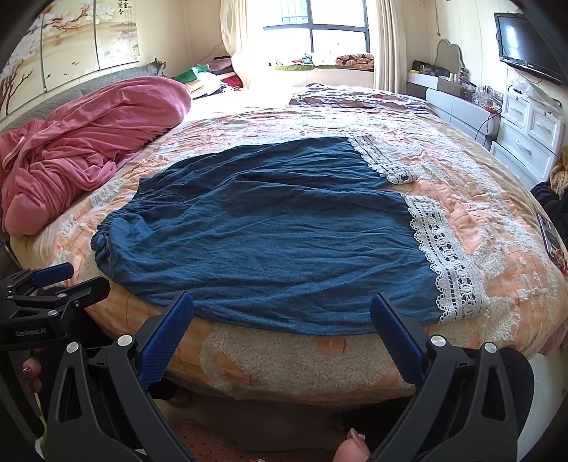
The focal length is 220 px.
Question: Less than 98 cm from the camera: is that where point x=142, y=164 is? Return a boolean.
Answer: True

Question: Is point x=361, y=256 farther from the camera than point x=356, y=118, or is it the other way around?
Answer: Point x=356, y=118.

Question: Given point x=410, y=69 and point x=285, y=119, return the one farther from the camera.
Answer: Point x=410, y=69.

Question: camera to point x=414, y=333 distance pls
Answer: 6.8 cm.

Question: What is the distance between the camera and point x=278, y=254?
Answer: 21.0 cm.

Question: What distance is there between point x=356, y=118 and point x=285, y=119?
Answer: 24.5 cm.

